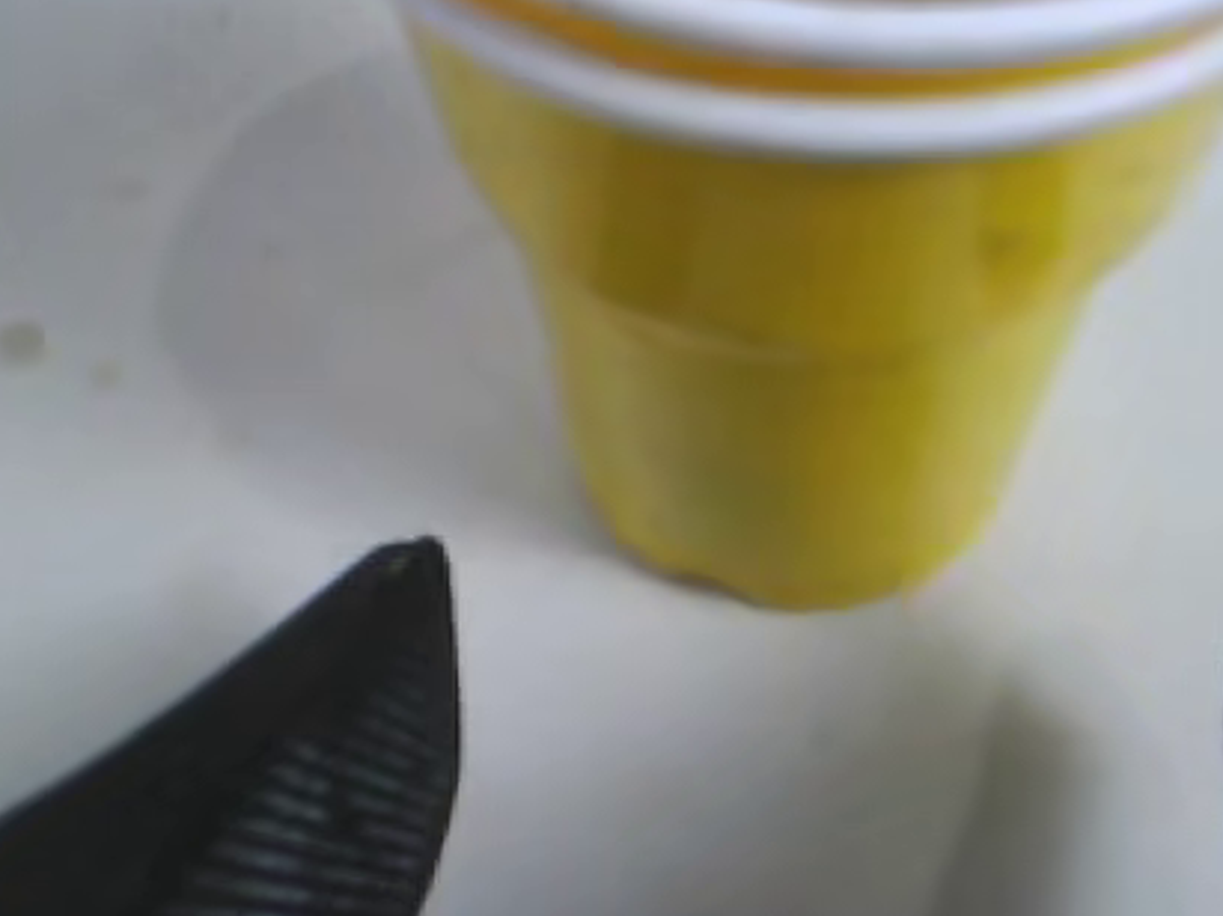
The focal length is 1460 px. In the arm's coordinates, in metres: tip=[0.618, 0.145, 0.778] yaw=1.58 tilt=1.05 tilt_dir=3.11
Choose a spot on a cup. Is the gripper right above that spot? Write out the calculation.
Cup: at (813, 397)
Where the gripper would land: (826, 758)
Gap right in the image ~ -0.004 m
Gap up in the image ~ 0.010 m
Image right, in the arm's axes = (cos(yaw), sin(yaw)) = (cos(1.58), sin(1.58)) = (-0.009, 1.000)
Image up, in the arm's axes = (-sin(yaw), cos(yaw)) = (-1.000, -0.009)
Move = gap right * image right + gap up * image up = -0.004 * (-0.009, 1.000) + 0.010 * (-1.000, -0.009) = (-0.010, -0.004) m
Target = tip + move = (0.618, 0.145) + (-0.010, -0.004) = (0.608, 0.141) m
Length of the move = sqrt((-0.010)**2 + (-0.004)**2) = 0.011 m
Lined up (within 0.02 m)? 0.011 < 0.02, so yes
